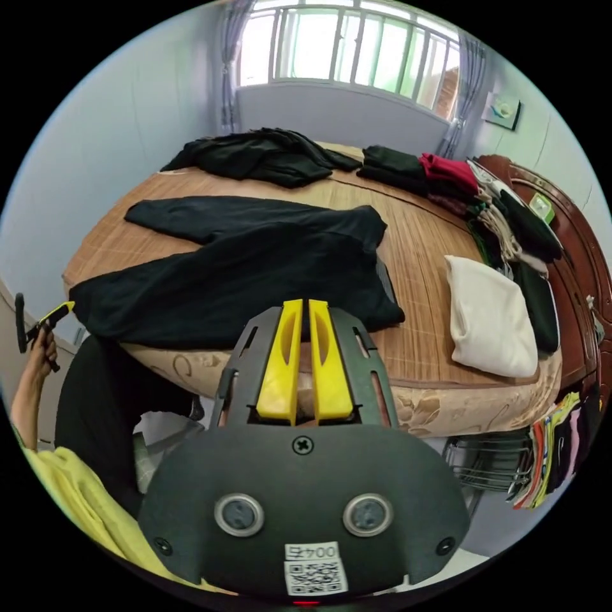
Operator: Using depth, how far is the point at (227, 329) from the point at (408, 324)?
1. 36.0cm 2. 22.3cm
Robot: 1
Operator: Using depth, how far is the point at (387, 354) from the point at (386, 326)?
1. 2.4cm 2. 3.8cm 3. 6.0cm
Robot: 3
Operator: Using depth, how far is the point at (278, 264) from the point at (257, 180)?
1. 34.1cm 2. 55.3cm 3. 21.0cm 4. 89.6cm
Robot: 2
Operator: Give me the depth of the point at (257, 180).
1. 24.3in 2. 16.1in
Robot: 1
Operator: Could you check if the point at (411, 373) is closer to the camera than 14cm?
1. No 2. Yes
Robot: 1
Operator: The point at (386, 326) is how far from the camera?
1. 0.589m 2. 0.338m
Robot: 2
